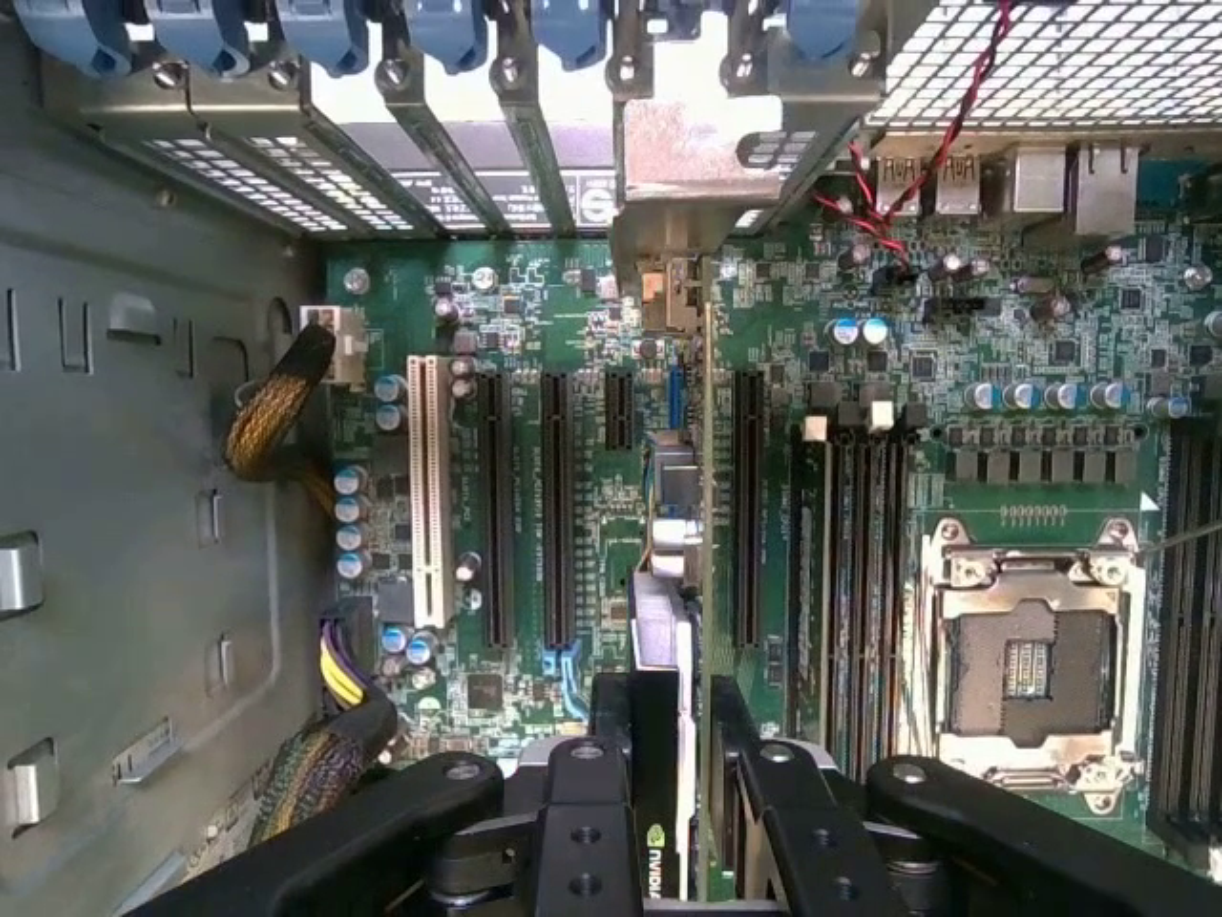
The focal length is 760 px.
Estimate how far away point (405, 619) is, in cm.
24.5
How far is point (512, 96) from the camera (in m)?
0.13
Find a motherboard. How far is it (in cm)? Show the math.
Position in the image: (902, 482)
Endpoints: (337, 534), (1163, 534)
Span in pixels = 1163 - 337 = 826 px
Real span ≈ 27.0 cm
Distance = focal length * real span / span in pixels = 760 * 27.0 / 826 = 24.8 cm
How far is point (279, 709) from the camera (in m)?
0.23
